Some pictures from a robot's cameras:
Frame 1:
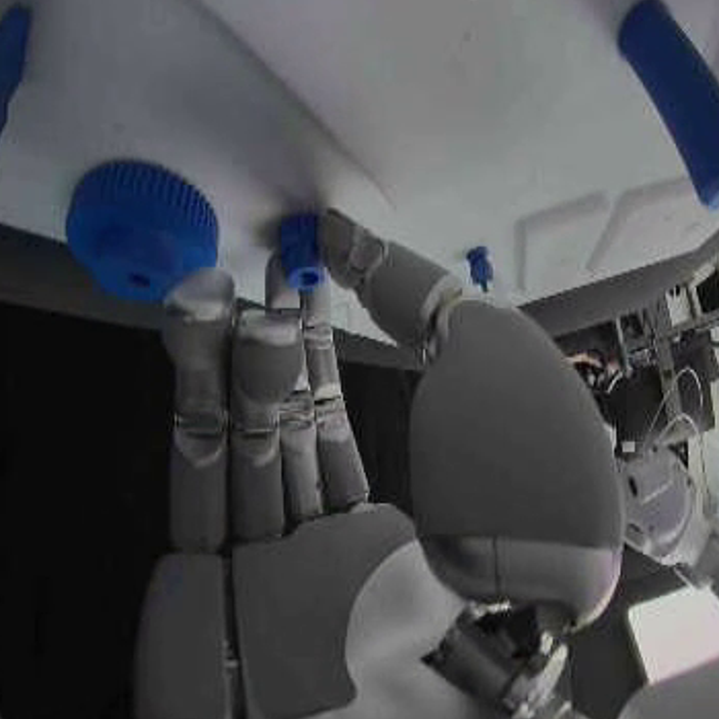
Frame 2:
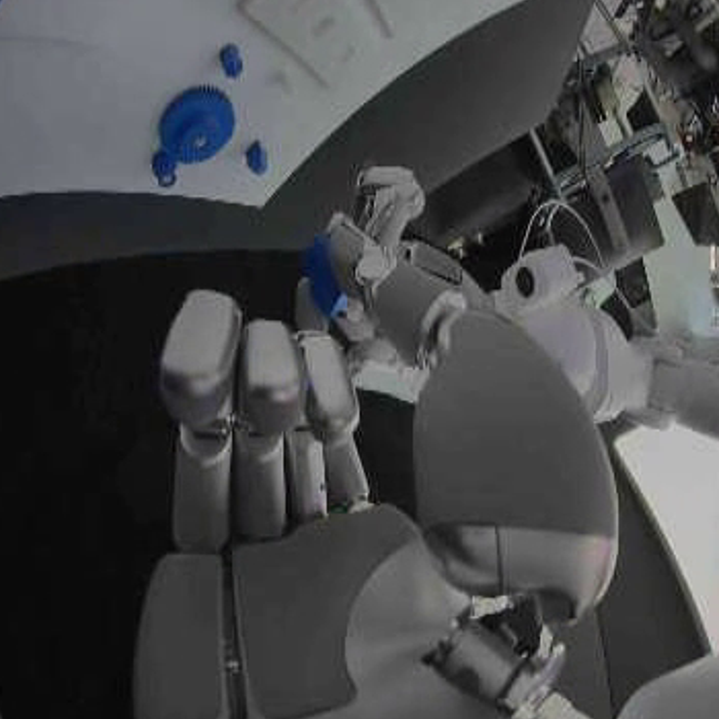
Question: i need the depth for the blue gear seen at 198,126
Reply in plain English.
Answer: About 15.6 cm.

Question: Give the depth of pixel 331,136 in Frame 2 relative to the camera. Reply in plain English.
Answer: Close to 28.7 cm.

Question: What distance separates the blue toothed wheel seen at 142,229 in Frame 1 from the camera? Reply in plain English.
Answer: It's roughly 6.4 cm from the lens.

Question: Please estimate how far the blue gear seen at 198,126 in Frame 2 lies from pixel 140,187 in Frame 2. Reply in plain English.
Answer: The distance is about 8.4 cm.

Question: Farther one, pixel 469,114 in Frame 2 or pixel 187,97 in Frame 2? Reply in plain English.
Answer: Pixel 469,114 in Frame 2, it's more distant.

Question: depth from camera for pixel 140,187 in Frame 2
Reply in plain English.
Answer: Maybe 18.5 cm.

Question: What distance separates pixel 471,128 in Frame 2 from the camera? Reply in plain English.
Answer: About 40.2 cm from the camera.

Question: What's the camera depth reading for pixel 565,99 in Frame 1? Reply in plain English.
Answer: 5.5 cm from the camera.

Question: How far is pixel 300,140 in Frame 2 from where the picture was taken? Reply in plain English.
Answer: Approximately 26.3 cm.

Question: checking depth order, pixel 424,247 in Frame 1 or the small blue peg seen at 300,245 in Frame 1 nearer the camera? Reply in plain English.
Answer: The small blue peg seen at 300,245 in Frame 1.

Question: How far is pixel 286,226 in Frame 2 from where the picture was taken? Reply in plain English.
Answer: Roughly 45.6 cm.

